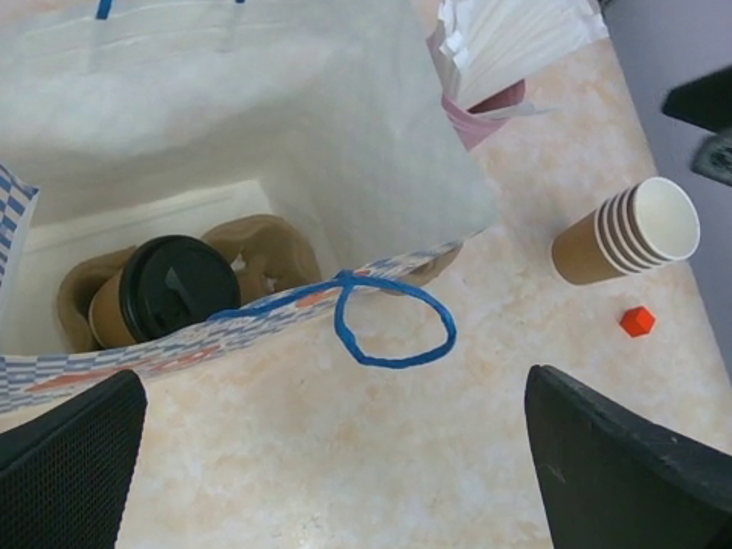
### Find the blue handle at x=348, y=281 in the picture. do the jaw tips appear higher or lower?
Lower.

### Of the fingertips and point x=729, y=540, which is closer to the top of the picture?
The fingertips.

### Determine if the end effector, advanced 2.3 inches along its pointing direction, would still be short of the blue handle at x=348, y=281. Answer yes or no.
Yes.

